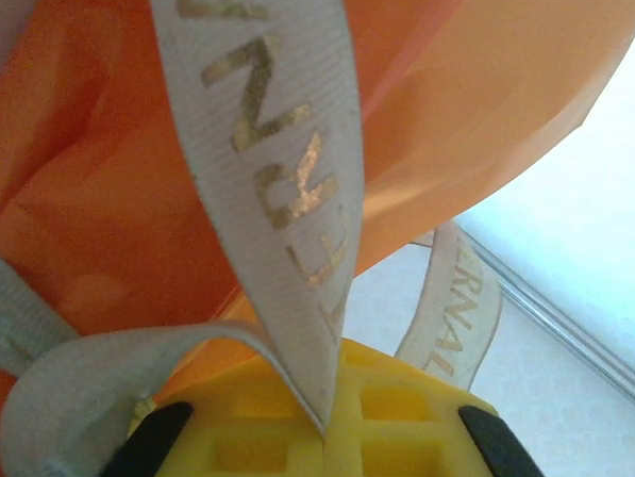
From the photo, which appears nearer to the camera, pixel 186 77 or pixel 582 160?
pixel 186 77

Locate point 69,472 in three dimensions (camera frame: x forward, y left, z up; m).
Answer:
(0.067, 0.040, -0.038)

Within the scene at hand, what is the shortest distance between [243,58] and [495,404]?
30.84 inches

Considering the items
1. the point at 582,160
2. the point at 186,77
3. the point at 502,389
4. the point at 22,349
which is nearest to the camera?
the point at 186,77

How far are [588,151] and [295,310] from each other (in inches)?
19.85

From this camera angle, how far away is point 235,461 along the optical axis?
61 millimetres

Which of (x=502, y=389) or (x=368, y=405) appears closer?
(x=368, y=405)

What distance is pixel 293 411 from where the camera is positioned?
0.217 feet

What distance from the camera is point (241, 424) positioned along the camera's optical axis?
0.06 meters

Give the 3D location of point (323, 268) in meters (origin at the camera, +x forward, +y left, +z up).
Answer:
(0.064, -0.001, -0.005)

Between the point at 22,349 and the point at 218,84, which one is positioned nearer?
the point at 218,84

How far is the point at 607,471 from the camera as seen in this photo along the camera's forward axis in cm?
69.5

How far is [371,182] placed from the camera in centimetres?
8.2

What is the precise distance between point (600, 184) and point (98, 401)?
55.2 centimetres

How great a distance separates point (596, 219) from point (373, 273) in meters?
0.34

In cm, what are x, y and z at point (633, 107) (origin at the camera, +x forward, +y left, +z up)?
(38.5, -29.9, 12.4)

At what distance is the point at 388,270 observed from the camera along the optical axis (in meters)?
0.73

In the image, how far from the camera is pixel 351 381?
2.82 inches

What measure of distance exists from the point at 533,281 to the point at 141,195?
0.76 metres

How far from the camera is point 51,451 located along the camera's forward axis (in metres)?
0.06

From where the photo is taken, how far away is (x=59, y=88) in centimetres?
6.5

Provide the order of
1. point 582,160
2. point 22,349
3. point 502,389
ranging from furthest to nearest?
1. point 502,389
2. point 582,160
3. point 22,349

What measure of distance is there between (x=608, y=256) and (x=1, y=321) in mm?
651
